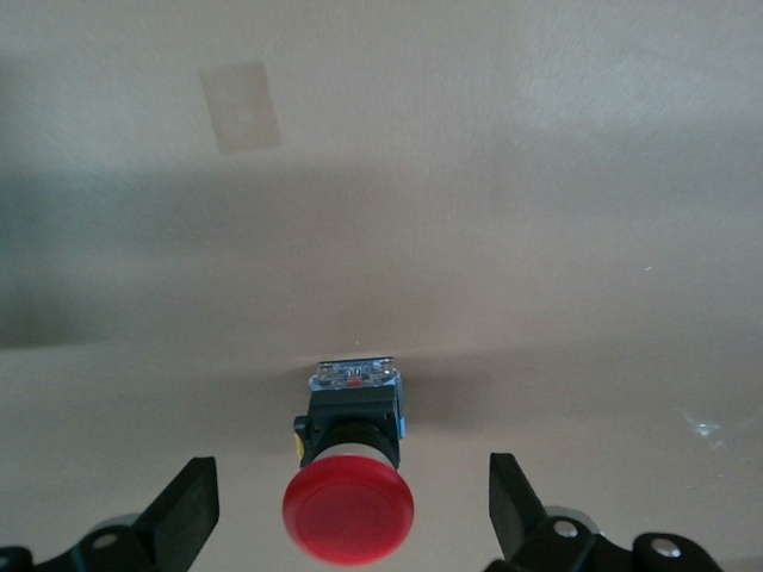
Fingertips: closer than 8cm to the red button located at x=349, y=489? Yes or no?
Yes
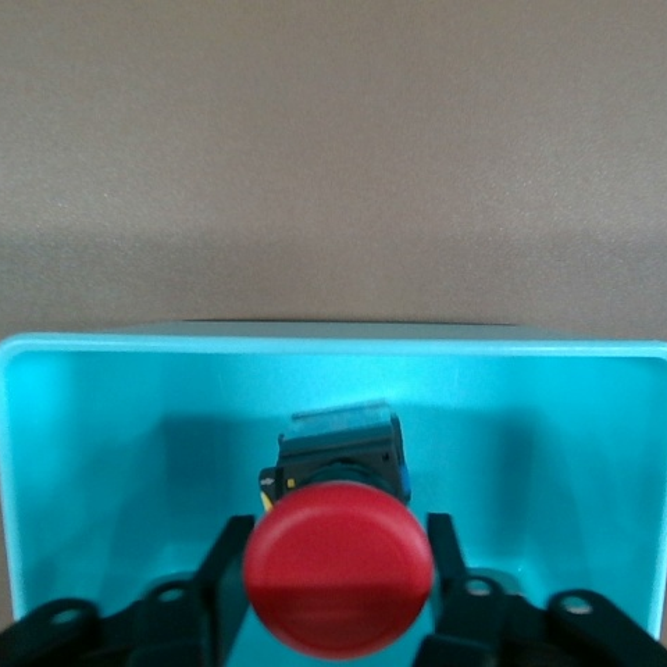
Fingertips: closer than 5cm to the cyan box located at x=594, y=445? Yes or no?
No
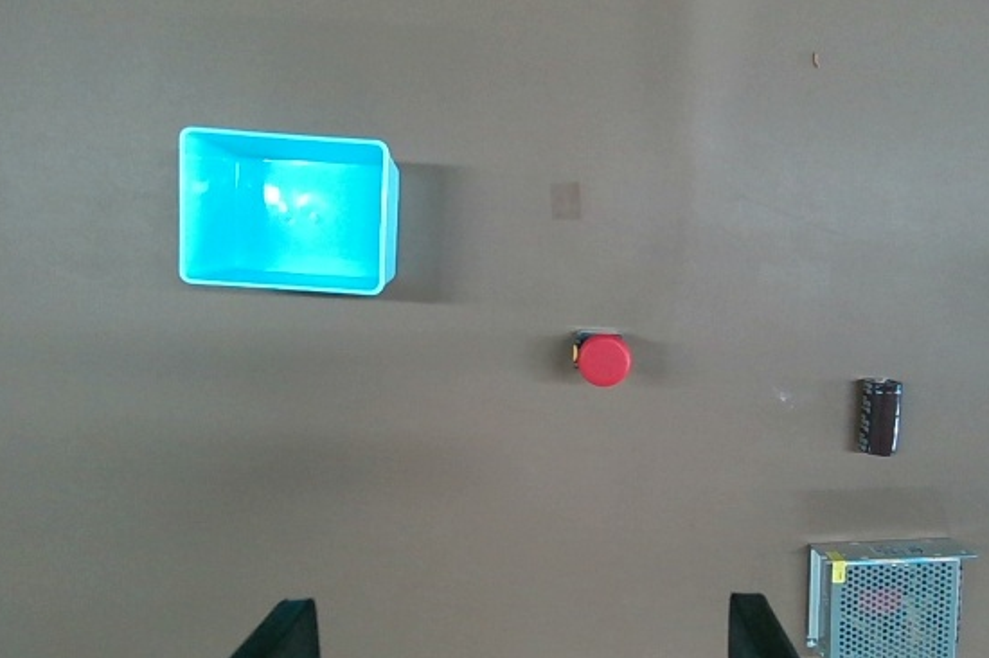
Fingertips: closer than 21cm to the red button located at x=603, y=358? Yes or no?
No
